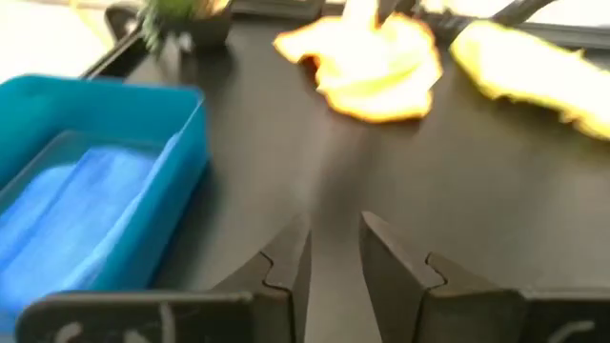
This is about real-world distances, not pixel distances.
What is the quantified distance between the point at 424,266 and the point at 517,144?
1.108 ft

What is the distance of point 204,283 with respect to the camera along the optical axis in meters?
0.23

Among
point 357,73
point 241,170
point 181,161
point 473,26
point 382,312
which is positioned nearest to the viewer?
point 382,312

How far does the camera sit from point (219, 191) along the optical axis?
11.32 inches

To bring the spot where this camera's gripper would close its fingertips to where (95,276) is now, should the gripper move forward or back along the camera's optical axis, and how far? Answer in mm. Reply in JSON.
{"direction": "forward", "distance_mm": 64}

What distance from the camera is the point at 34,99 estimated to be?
29.8cm

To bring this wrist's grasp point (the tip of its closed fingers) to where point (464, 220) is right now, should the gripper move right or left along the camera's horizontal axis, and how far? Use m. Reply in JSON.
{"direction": "right", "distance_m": 0.128}

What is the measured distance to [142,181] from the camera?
26.2 centimetres

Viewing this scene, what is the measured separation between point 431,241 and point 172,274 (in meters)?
0.21

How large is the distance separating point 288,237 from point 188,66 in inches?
16.19

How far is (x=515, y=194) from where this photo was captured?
28.9 cm

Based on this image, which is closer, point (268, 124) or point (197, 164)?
point (197, 164)

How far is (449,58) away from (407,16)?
11.1cm

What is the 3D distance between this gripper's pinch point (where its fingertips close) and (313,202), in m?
0.17

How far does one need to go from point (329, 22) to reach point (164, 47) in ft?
0.84

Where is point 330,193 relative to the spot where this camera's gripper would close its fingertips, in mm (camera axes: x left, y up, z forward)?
(-11, 1, 178)

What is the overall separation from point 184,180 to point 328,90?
0.20m

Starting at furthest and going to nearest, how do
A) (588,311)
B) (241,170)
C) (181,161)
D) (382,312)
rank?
1. (241,170)
2. (181,161)
3. (382,312)
4. (588,311)

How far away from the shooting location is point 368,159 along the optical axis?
0.32 meters

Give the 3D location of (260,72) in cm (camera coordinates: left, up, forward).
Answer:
(6.3, 13.8, 41.6)

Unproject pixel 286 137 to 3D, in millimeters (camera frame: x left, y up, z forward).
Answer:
(23, 40, 336)

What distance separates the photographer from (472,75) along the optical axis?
0.41 m

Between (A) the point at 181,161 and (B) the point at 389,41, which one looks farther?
(B) the point at 389,41

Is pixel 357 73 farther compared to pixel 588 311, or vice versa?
pixel 357 73

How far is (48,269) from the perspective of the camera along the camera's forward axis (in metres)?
0.22

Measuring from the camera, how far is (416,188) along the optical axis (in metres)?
0.29

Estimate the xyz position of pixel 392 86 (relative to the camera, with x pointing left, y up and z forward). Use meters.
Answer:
(-0.101, 0.106, 0.367)
